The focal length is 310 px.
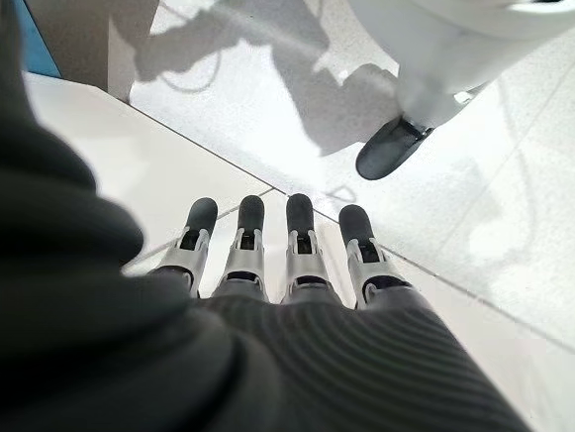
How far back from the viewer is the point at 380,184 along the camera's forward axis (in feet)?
1.82

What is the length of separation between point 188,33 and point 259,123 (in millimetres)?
227

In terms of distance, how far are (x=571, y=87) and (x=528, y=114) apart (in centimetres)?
6.1

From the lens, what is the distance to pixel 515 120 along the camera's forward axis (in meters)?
0.51

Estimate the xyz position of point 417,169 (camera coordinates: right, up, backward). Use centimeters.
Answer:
(21.3, 7.9, -54.2)

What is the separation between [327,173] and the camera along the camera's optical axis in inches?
22.21

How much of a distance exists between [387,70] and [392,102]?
0.05 metres

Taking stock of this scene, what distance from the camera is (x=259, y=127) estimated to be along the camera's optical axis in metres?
0.57

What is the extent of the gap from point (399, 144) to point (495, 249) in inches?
8.86

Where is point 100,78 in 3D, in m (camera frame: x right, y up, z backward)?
(-0.386, 0.284, -0.598)

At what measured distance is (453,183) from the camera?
538 millimetres

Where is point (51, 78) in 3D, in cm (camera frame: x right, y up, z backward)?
(-38.1, 22.2, -46.2)

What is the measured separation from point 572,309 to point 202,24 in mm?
775

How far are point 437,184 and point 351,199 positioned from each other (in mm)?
135

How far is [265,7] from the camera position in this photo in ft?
1.77

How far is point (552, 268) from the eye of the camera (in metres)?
0.54

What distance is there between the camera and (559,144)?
0.51 meters

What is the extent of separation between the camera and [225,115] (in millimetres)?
580
